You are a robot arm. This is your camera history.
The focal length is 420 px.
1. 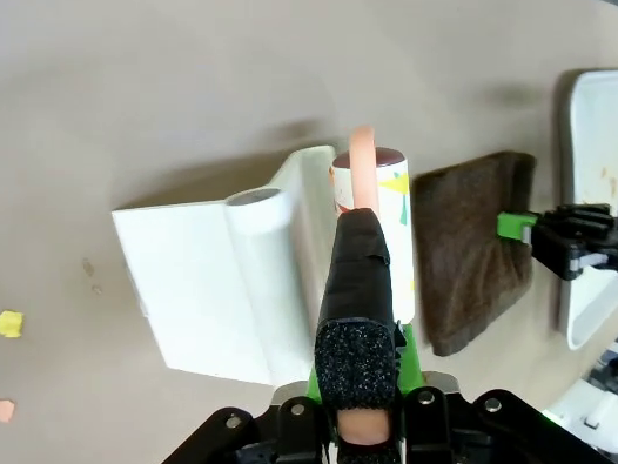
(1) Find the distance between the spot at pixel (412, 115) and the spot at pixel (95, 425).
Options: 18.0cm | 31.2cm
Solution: 31.2cm
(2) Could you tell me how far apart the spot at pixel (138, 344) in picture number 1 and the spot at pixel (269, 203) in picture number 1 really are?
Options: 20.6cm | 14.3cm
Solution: 14.3cm
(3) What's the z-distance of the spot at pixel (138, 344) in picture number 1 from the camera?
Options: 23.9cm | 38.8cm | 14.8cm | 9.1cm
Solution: 23.9cm
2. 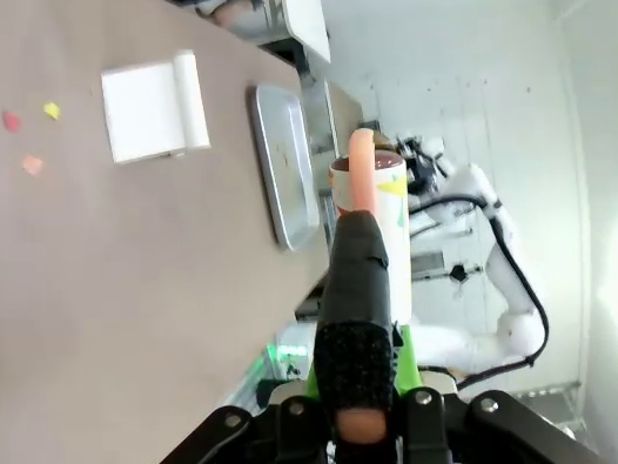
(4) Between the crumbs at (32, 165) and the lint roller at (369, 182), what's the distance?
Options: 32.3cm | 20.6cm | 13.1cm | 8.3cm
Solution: 32.3cm
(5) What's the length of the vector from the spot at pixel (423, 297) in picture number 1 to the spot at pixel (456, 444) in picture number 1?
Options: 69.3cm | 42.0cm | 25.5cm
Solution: 25.5cm
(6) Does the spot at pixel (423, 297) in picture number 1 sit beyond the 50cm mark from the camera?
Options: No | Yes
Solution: No
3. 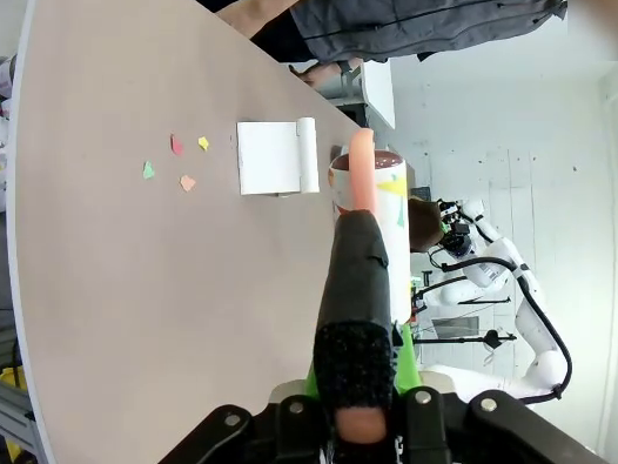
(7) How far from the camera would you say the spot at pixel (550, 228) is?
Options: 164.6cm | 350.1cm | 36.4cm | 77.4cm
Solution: 350.1cm
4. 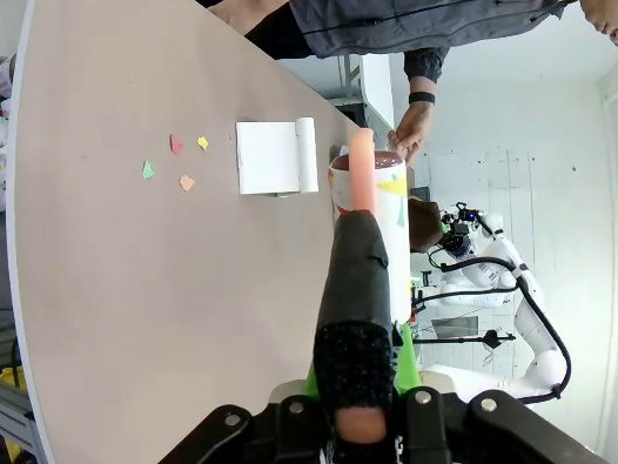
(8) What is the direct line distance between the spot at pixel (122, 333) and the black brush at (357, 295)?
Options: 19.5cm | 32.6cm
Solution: 32.6cm
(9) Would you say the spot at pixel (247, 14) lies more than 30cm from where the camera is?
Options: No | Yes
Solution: Yes
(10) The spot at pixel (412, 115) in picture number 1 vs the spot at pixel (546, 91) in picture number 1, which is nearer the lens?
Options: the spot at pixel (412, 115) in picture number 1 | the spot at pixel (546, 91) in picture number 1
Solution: the spot at pixel (412, 115) in picture number 1
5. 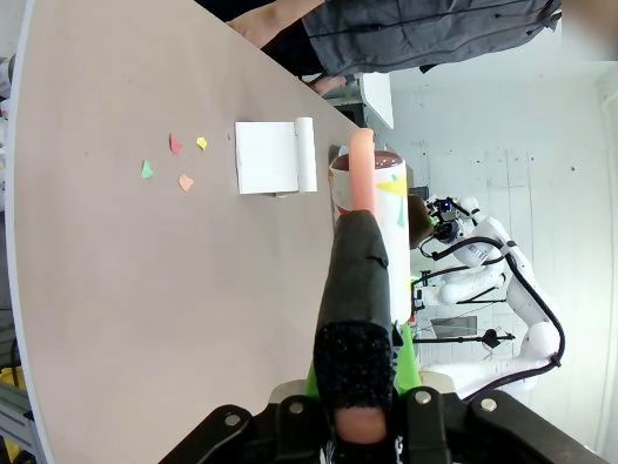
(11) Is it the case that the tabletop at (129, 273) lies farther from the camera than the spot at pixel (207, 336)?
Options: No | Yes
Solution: No
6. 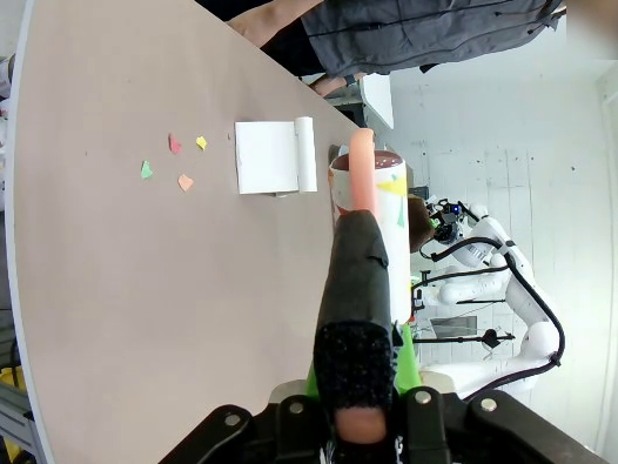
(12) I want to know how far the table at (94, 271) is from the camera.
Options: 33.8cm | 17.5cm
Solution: 33.8cm
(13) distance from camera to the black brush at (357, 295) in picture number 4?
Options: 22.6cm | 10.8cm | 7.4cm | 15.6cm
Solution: 10.8cm
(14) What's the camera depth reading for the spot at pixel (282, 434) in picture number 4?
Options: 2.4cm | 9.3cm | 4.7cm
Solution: 9.3cm
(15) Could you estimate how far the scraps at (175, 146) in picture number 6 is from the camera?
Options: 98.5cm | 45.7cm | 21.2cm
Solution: 45.7cm
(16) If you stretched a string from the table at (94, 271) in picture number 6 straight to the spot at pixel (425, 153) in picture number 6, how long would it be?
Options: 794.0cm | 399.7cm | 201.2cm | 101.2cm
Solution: 399.7cm
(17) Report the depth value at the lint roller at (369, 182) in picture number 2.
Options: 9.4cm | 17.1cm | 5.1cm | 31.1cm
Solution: 17.1cm
